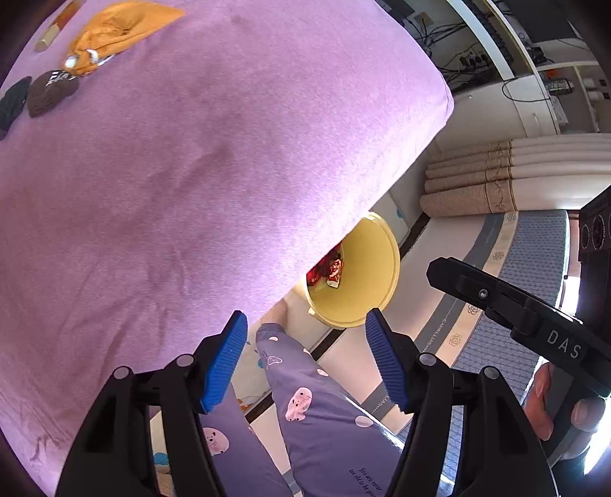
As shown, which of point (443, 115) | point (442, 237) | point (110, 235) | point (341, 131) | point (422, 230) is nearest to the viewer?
point (110, 235)

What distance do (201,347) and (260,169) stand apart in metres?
0.153

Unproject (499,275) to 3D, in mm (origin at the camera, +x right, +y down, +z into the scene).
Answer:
(523, 56, 478)

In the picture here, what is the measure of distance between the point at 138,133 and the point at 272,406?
2.808 feet

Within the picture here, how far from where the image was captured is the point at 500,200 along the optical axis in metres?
0.584

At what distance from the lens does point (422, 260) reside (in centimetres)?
80.1

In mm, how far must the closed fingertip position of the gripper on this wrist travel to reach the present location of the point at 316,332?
747

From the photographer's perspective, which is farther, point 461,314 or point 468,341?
point 461,314

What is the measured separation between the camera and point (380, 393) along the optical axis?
1.604 ft

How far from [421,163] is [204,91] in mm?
1109

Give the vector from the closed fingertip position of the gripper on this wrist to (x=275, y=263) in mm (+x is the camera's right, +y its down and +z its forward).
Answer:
(-29, -27, 84)

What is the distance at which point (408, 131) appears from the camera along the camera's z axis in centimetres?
26.6

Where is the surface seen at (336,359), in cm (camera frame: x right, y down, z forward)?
(9.9, 34.4, 72.1)

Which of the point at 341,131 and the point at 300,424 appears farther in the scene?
the point at 300,424

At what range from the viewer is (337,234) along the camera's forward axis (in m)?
0.256

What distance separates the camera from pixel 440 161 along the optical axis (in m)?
0.884

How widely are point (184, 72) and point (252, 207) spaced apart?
0.158 m

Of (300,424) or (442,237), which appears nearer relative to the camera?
(300,424)

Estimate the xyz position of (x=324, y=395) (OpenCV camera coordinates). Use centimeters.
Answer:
(3.3, 25.8, 37.8)

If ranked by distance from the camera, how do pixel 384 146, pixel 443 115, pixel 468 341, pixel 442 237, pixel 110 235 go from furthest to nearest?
pixel 442 237
pixel 468 341
pixel 443 115
pixel 384 146
pixel 110 235

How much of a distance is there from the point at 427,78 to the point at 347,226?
12.60 inches

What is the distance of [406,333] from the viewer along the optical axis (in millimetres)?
595

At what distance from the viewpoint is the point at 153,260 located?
0.161 m

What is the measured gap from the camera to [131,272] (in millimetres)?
154

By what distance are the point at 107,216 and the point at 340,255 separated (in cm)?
73.0

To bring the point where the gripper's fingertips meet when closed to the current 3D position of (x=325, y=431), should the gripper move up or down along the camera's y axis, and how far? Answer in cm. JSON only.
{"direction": "down", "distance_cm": 24.8}

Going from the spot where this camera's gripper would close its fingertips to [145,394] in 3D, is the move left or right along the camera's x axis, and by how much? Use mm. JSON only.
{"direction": "left", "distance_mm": 56}
